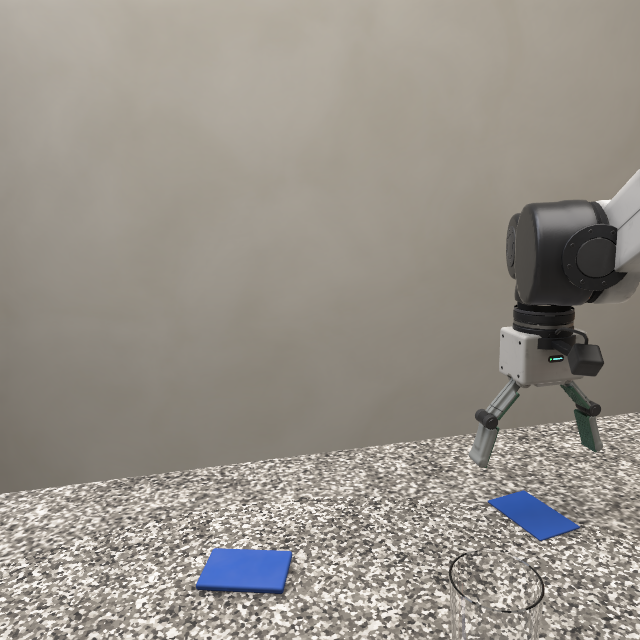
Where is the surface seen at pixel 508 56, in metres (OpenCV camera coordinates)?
(0.499, -0.698, 1.374)

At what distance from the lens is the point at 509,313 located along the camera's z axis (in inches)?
59.86

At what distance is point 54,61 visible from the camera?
3.822 ft

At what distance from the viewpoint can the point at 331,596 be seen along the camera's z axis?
1.671 feet

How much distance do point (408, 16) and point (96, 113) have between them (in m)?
0.80

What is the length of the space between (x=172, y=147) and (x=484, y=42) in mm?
849

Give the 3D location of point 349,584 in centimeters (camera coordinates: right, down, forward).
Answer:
(3.0, 26.7, 52.5)

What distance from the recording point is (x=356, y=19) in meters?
1.28

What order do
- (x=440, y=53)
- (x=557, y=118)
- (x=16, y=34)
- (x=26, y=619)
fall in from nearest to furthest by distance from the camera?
(x=26, y=619) < (x=16, y=34) < (x=440, y=53) < (x=557, y=118)

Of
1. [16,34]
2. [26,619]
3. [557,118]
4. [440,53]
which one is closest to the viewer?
[26,619]

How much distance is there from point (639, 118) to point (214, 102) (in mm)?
1194

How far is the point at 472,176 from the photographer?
1.42m

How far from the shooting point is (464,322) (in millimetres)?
1496

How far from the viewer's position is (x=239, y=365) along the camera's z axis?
54.51 inches

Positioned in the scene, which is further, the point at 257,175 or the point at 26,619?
the point at 257,175

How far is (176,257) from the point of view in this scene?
1.30m

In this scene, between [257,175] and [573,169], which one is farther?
[573,169]

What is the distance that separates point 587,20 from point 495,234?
2.013 ft

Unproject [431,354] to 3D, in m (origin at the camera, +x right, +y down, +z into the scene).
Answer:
(0.321, 0.099, 1.494)

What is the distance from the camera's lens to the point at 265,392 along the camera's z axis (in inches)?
55.66

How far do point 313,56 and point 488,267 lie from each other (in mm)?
732

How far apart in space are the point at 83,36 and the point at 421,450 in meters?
1.15
